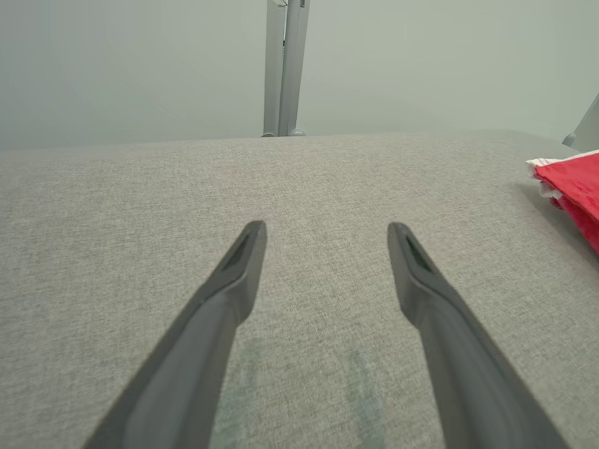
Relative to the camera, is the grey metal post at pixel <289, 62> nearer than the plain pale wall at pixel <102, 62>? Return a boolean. False
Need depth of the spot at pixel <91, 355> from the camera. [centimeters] Measured from the camera, the spot at pixel <91, 355> is 13.1 centimeters away.
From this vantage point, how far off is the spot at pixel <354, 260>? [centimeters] The z-distance from the camera to the spot at pixel <354, 260> is 18.7 centimeters.
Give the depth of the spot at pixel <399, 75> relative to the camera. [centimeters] The spot at pixel <399, 75> sits 65.2 centimeters from the camera.
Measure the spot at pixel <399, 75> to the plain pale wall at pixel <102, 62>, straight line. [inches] As the crow flies, the spot at pixel <399, 75> to the plain pale wall at pixel <102, 62> is 22.2 inches.
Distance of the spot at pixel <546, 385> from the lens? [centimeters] From where the picture was taken, the spot at pixel <546, 385> is about 14.0 centimeters away.
